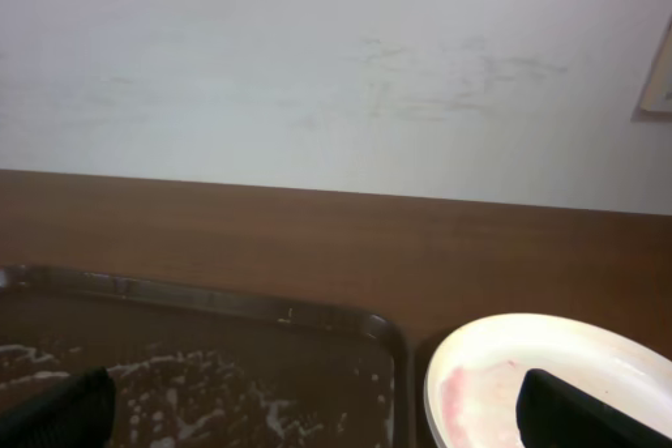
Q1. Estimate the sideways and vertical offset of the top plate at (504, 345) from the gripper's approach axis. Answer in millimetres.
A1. Right by 152 millimeters, then down by 151 millimeters.

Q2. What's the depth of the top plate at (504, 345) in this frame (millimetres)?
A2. 338 millimeters.

